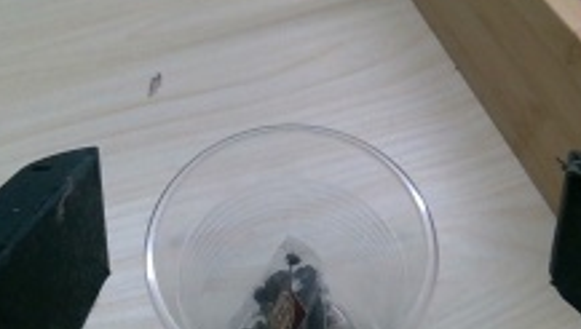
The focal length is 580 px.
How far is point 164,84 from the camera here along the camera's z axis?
11.65 inches

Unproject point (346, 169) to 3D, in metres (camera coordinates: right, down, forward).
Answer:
(0.016, 0.001, 0.167)

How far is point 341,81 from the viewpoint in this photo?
0.293 metres

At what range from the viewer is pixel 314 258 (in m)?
0.193

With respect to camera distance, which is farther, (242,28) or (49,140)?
(242,28)

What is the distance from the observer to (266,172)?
17.0cm

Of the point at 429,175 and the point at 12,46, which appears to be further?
the point at 12,46

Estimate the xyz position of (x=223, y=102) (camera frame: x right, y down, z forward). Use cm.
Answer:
(-3.3, -3.1, 28.8)

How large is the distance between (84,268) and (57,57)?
0.252m

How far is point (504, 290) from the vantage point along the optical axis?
22.9 centimetres

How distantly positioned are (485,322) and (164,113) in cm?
17.2

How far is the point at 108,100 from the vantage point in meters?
0.291

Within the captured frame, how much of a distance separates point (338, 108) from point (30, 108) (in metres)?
0.155

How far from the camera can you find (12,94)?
0.970 ft

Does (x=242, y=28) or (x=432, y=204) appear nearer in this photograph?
(x=432, y=204)

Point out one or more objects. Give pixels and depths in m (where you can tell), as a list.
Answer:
- dark tea bag (293, 322): 0.186 m
- clear plastic cup (290, 263)

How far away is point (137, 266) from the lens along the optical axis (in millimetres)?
239

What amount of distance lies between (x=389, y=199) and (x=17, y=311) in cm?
11.0
